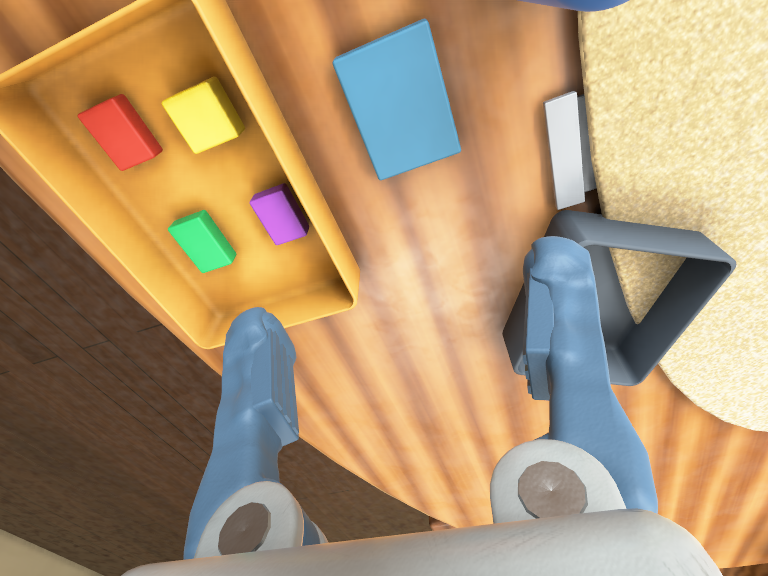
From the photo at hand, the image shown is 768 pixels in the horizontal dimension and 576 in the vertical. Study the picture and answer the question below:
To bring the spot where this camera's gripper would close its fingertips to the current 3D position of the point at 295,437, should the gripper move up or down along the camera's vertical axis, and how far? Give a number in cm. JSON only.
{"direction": "down", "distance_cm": 3.3}

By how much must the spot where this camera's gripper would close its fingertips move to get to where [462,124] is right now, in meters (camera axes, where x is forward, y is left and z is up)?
(0.150, -0.049, 0.116)

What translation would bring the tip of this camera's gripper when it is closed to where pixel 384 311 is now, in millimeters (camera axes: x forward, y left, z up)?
(254, 4, -18)

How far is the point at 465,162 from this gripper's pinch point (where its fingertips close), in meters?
0.199

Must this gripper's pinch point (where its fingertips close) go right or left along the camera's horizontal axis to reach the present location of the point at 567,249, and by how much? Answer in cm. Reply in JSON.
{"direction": "right", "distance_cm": 4.1}

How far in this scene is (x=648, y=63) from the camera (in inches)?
9.40

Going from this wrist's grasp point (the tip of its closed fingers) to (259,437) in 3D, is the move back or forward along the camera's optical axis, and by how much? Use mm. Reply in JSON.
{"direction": "back", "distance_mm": 33}

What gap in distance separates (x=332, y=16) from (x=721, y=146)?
26.6 cm

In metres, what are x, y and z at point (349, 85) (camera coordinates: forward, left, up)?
(0.245, 0.021, 0.124)

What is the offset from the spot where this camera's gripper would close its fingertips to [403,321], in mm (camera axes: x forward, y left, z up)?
(261, -14, -28)

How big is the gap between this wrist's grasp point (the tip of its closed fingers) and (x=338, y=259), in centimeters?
17.7

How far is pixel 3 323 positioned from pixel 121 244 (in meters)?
1.688

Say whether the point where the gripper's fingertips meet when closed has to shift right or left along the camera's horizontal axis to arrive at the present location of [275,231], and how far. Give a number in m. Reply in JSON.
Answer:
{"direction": "left", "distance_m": 0.087}

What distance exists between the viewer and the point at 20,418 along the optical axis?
1834mm

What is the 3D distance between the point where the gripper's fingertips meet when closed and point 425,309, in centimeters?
25.4

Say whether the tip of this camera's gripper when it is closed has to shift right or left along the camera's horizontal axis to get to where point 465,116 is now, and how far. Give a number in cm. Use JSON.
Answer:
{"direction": "right", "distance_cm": 5.0}

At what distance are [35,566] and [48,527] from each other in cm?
42.7

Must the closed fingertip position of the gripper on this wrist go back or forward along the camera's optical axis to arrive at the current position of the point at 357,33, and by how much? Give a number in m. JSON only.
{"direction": "forward", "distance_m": 0.119}

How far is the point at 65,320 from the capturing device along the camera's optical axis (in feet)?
4.777

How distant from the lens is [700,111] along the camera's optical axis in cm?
25.5
